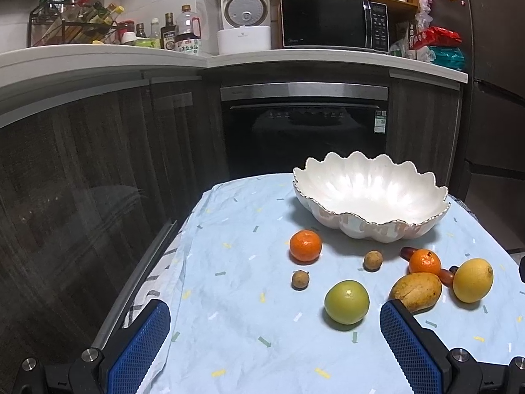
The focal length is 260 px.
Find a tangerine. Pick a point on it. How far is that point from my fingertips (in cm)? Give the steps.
Where the fingertips would meet: at (274, 294), depth ≈ 13.1 cm
Tangerine: at (304, 243), depth ≈ 33.9 cm
Ahead = object depth - fingertip depth = 33.9 - 13.1 = 20.8 cm
Right of the fingertips ≈ 4.0 cm
Down from the fingertips ≈ -1.4 cm
Straight-line distance = sqrt(ahead^2 + right^2 + down^2) = sqrt(20.8^2 + 4.0^2 + (-1.4)^2) = 21.2 cm
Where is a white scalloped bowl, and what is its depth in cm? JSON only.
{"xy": [380, 200], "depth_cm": 49.0}
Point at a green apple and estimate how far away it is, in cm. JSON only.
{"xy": [345, 301], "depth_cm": 24.1}
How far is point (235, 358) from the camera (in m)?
0.230
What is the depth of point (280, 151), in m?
0.900
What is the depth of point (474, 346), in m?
0.198
